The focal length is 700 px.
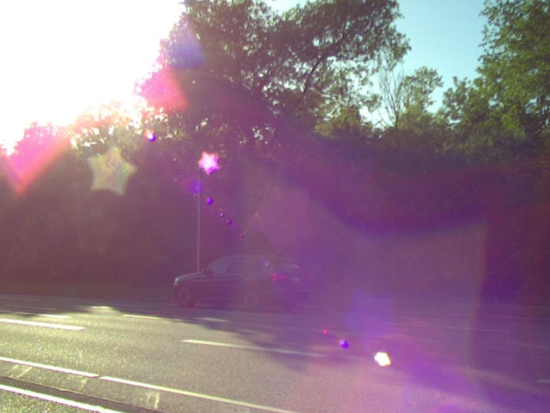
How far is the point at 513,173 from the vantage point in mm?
26080

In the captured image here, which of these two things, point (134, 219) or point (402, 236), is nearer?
point (402, 236)

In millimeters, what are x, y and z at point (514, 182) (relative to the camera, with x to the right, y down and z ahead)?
(8194, -787, 24407)

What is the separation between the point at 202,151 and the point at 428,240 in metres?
12.4

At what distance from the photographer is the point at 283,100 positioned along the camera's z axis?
35.8m

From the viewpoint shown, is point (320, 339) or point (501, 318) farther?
point (501, 318)

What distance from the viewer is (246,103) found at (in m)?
32.7

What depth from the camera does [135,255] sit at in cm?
3617

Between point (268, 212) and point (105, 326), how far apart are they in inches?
857

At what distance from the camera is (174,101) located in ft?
113

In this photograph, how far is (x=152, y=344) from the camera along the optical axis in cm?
1141

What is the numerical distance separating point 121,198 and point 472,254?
1754 cm

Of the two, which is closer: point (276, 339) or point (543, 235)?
point (276, 339)

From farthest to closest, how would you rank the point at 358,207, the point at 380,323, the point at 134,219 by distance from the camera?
the point at 134,219, the point at 358,207, the point at 380,323

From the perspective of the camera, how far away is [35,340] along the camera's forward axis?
12.0 m

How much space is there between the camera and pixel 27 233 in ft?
139

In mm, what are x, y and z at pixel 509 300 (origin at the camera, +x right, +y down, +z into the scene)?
(7992, 3128, 24158)

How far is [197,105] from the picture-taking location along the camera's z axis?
32.2 meters

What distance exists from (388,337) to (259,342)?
2744 millimetres

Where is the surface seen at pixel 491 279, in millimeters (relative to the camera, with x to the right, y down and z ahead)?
(7625, 2509, 24988)

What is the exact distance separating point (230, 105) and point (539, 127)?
52.6ft

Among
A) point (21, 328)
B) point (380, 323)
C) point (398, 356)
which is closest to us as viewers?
point (398, 356)

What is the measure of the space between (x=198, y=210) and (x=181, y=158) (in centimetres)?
860
